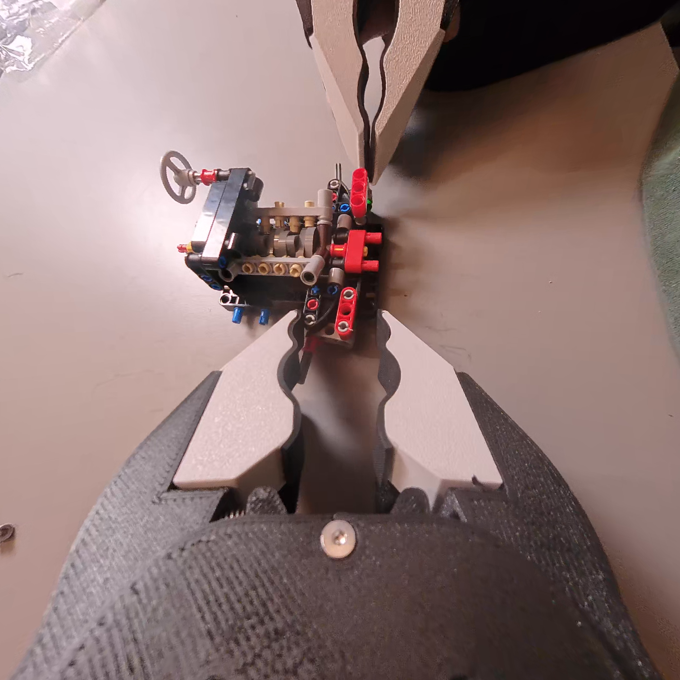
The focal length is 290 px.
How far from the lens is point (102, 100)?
0.850 ft

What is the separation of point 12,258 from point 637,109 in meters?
0.424

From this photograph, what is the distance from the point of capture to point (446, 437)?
0.238 ft

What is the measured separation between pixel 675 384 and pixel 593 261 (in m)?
0.065

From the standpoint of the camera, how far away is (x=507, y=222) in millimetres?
161

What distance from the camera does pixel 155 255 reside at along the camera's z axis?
195mm

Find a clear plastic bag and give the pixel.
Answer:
(17, 36)

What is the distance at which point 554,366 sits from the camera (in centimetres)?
13.5

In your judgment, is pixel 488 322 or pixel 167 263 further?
pixel 167 263

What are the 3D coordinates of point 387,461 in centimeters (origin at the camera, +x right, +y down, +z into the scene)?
(1.2, 3.0, 7.2)

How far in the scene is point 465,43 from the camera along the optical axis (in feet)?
0.606

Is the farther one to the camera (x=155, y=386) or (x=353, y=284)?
(x=155, y=386)

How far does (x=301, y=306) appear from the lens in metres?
0.154

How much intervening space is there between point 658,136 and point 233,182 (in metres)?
0.233

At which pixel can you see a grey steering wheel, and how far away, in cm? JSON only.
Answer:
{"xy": [178, 182], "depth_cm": 14.5}

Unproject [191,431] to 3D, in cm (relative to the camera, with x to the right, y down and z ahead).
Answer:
(-3.8, 2.3, 7.4)

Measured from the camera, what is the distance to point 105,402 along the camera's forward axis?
16.6 centimetres

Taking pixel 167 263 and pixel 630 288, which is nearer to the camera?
pixel 630 288

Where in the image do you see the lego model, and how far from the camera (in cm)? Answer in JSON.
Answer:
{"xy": [286, 253], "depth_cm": 14.3}

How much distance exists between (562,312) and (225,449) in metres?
0.160

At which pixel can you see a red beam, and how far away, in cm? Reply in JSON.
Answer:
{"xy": [359, 191], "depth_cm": 14.2}
